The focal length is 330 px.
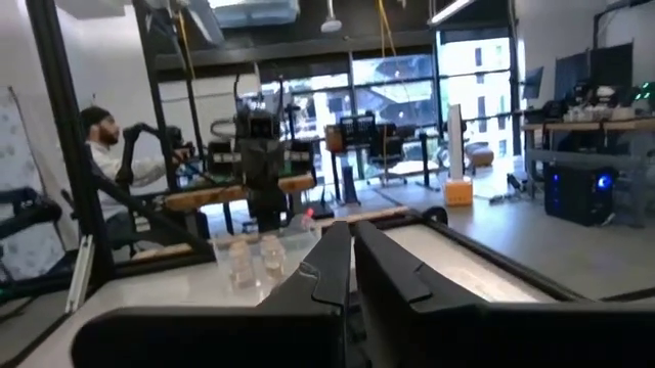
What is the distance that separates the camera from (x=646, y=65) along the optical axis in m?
3.568

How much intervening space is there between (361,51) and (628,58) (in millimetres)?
2899

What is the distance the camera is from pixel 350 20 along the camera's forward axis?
394.8 centimetres

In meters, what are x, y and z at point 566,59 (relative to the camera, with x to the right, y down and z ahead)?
(2.846, -1.464, 3.881)

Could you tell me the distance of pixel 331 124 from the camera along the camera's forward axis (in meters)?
3.683

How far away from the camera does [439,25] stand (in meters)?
4.079

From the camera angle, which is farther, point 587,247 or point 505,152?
point 505,152

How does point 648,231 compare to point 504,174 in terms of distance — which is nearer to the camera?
point 648,231

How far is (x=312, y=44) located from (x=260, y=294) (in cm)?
379.2

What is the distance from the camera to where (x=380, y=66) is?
406.4cm

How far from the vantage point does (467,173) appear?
13.744ft

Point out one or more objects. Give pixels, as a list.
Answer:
- person [102, 153]

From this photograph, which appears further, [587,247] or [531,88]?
[531,88]

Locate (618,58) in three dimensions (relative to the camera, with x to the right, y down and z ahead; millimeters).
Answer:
(3247, -1384, 3642)

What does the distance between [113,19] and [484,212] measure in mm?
3949

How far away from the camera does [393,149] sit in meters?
3.809

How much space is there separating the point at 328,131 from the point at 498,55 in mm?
2452

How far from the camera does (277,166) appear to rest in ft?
1.892
